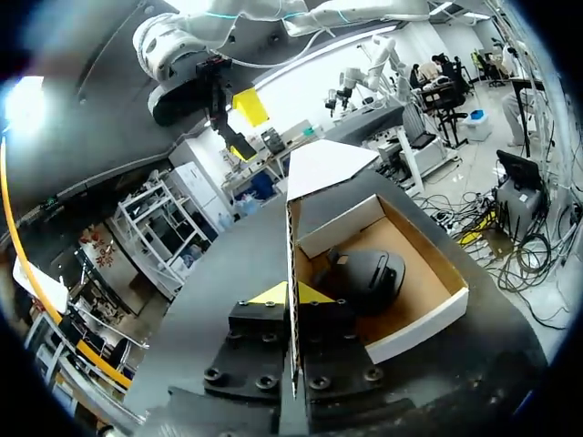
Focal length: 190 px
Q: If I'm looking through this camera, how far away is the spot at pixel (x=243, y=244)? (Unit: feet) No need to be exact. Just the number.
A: 2
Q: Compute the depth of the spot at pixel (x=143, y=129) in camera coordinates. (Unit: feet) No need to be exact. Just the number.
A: 9
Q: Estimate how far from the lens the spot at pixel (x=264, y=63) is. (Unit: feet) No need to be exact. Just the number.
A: 12
